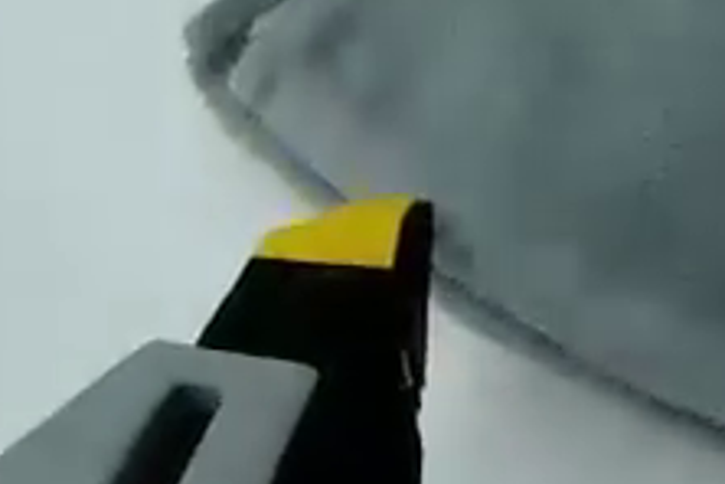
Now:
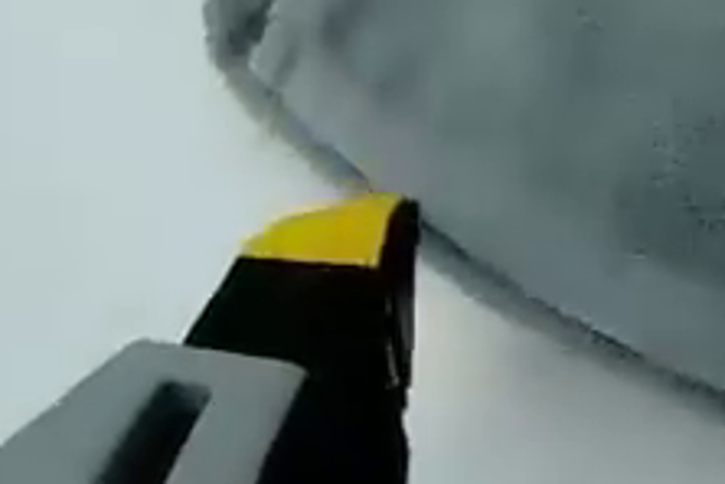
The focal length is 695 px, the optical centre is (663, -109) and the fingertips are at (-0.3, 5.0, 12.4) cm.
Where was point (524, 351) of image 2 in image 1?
[508, 371]
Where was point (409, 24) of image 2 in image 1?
[397, 39]
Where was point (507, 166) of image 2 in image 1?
[494, 179]
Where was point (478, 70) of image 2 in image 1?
[465, 83]
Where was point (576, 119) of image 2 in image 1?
[559, 132]
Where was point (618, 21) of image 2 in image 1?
[599, 37]
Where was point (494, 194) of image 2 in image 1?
[482, 208]
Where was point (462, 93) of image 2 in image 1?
[451, 106]
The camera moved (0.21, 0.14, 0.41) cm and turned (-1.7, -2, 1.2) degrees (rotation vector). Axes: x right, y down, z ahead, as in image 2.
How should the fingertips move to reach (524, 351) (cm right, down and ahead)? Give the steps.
Same point in image 1: (508, 371)
Lens distortion: too large to triangulate
Estimated depth: about 13.0 cm
Right of the camera: about -3.2 cm
Down from the camera: about 10.4 cm
Offset = (right, down, depth) - fingertips = (-3.2, 10.4, 13.0) - (-0.3, 5.0, 12.4) = (-2.9, 5.4, 0.6) cm
Between the fingers? no
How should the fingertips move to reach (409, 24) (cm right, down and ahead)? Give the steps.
Same point in image 1: (397, 39)
Lens distortion: too large to triangulate
Estimated depth: about 15.3 cm
Right of the camera: about -5.9 cm
Down from the camera: about 3.1 cm
Offset = (right, down, depth) - fingertips = (-5.9, 3.1, 15.3) - (-0.3, 5.0, 12.4) = (-5.6, -1.9, 2.9) cm
Between the fingers? no
